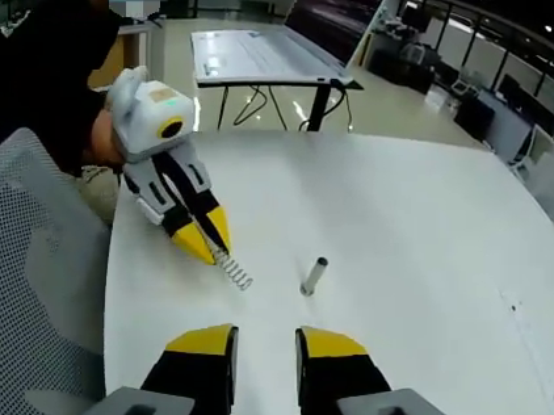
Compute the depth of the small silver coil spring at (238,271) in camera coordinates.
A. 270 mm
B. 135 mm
A
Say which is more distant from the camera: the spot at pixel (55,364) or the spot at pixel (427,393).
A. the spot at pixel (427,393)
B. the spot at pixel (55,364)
A
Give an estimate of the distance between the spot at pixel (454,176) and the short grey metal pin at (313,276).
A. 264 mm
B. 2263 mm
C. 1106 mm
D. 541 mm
D
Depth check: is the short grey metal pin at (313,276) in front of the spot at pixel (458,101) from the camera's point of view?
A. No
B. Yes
B
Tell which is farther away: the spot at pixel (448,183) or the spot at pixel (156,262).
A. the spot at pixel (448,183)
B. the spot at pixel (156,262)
A
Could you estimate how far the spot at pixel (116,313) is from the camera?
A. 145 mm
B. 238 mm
B
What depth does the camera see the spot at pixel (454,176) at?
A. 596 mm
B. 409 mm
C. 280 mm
A
